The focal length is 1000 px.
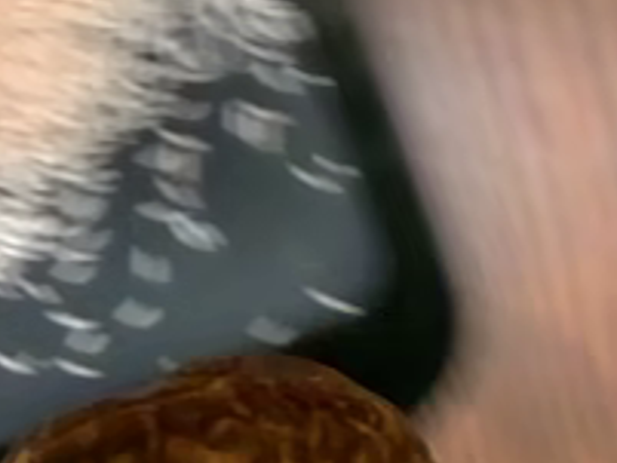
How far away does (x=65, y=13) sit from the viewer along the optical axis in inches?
7.69

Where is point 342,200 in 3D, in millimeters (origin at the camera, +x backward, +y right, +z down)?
(-216, 6, -7)

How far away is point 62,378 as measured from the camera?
223 millimetres

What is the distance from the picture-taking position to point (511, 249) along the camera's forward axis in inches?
8.98

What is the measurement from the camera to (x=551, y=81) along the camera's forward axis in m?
0.216

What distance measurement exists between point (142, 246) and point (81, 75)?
0.039m

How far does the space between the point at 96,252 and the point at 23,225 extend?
17 millimetres

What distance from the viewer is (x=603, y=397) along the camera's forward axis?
0.795 feet

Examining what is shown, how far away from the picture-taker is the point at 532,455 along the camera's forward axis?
24.6 cm

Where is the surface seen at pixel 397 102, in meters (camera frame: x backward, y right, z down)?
(-0.214, 0.018, -0.027)

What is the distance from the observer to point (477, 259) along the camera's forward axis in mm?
228

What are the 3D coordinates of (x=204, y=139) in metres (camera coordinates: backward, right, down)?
(-0.207, -0.022, -0.019)

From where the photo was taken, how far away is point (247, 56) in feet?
0.662

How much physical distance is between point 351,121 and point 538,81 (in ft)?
0.132

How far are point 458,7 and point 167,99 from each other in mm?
63

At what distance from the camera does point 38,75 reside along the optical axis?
199 millimetres
